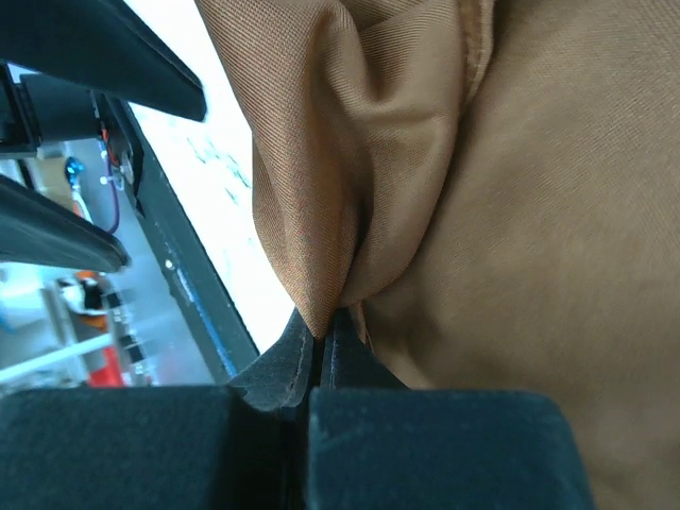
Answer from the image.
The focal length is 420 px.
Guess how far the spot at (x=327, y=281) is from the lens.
The spot at (x=327, y=281) lies at roughly 109 mm from the camera.
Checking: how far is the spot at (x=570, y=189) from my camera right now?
The range from the camera to the spot at (x=570, y=189) is 92 mm.
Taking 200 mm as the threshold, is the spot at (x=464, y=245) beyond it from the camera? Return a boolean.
false
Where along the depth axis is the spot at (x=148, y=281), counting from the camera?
The estimated depth of the spot at (x=148, y=281) from the camera is 504 mm.
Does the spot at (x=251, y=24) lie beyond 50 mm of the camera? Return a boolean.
true
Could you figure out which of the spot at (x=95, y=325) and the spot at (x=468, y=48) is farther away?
Checking the spot at (x=95, y=325) against the spot at (x=468, y=48), the farther from the camera turns out to be the spot at (x=95, y=325).
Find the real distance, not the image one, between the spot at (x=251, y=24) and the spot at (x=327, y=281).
Measured in 3D, the distance from the spot at (x=251, y=24) to the spot at (x=327, y=281) is 61 mm.
